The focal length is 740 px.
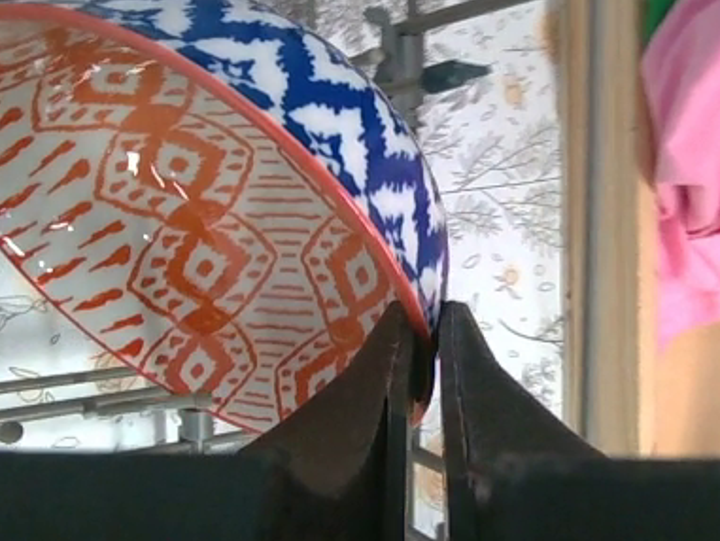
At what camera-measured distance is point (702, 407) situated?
48.8cm

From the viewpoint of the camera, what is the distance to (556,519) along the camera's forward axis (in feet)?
0.105

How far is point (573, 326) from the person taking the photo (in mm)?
407

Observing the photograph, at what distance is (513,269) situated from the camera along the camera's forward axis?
0.389 meters

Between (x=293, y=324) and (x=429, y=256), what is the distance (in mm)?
59

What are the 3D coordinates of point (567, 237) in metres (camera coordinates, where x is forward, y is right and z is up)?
(0.407, 0.118, 0.019)

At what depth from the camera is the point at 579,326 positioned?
0.404 meters

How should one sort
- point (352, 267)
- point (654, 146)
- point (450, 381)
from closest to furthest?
point (450, 381), point (352, 267), point (654, 146)

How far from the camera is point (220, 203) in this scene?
184mm

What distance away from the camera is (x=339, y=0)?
0.321 meters

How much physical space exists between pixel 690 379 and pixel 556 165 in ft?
0.624

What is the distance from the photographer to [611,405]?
38.9cm

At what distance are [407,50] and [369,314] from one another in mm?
113

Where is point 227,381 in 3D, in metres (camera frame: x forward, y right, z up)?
(0.189, -0.032, -0.027)

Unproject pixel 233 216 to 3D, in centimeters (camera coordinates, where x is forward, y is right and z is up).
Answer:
(18.4, -3.1, 1.3)

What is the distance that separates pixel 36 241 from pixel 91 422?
0.114 meters

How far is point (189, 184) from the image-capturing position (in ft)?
0.598

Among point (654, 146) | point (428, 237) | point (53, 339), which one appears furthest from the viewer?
point (654, 146)

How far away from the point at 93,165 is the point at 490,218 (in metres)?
0.239

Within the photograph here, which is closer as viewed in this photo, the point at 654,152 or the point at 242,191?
the point at 242,191

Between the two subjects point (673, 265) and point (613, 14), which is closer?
point (613, 14)

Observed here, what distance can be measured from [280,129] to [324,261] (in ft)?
0.215

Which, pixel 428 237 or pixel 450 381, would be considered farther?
pixel 428 237
